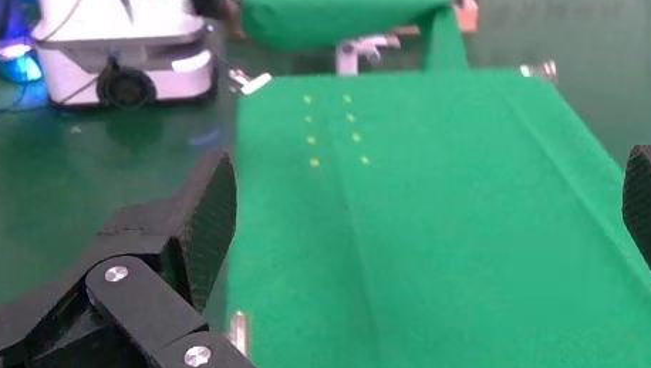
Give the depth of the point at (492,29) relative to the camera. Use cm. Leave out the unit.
258
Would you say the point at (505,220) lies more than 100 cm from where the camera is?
No
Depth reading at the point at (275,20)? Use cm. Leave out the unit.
155
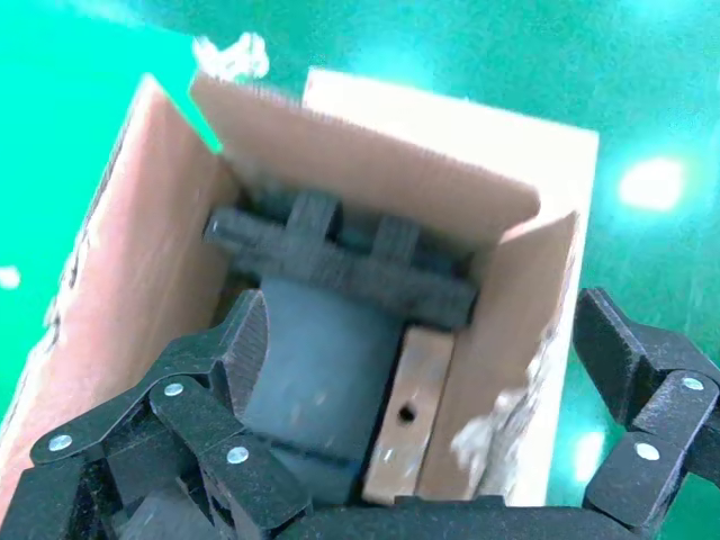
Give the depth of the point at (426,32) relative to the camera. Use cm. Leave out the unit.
46
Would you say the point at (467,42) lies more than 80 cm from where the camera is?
No
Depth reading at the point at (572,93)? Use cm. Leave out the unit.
46
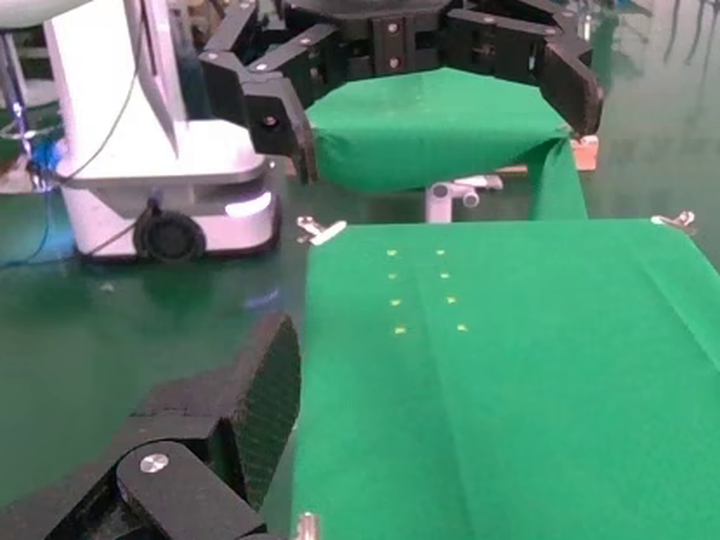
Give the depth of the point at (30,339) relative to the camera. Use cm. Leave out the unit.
193
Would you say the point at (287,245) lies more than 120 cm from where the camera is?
Yes
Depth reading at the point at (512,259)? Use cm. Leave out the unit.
99
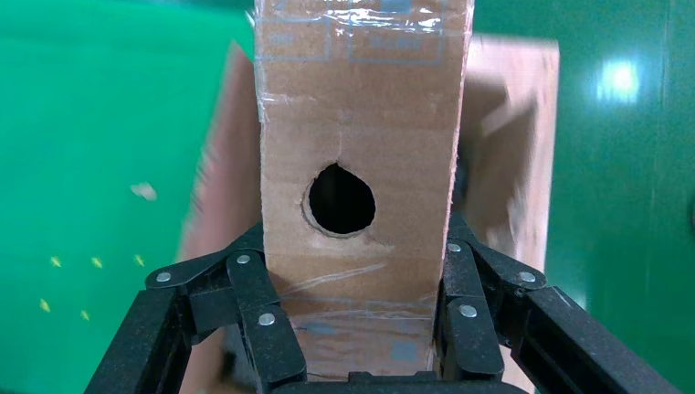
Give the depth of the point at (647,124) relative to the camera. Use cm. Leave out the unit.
50
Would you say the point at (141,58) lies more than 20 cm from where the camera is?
Yes
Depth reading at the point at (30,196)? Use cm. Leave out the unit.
54
